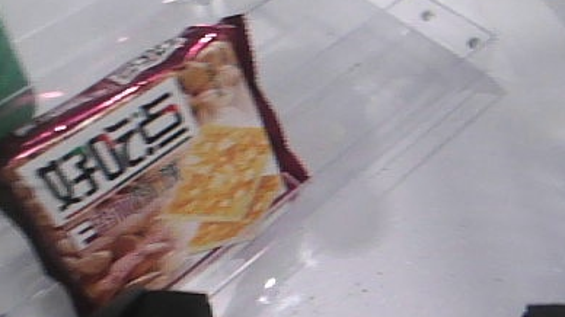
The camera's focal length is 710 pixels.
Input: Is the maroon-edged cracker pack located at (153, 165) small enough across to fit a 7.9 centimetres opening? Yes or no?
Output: No
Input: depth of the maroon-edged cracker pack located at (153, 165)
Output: Approximately 35.1 centimetres
